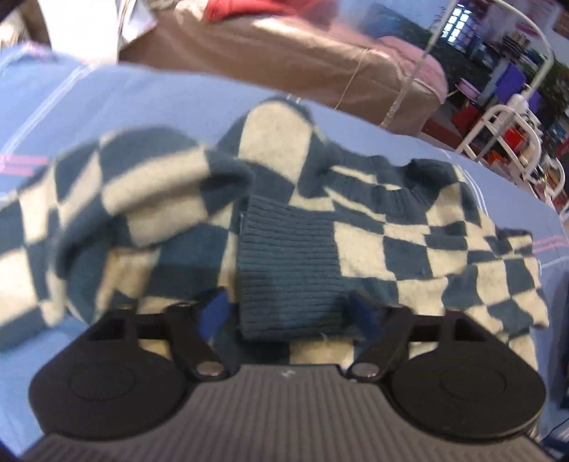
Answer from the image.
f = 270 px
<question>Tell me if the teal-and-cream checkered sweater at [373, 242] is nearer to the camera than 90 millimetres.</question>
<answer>nope</answer>
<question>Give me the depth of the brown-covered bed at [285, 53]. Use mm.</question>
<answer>760 millimetres</answer>
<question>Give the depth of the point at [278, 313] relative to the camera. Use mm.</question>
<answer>138 millimetres</answer>
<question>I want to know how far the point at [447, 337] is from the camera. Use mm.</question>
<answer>69 millimetres</answer>
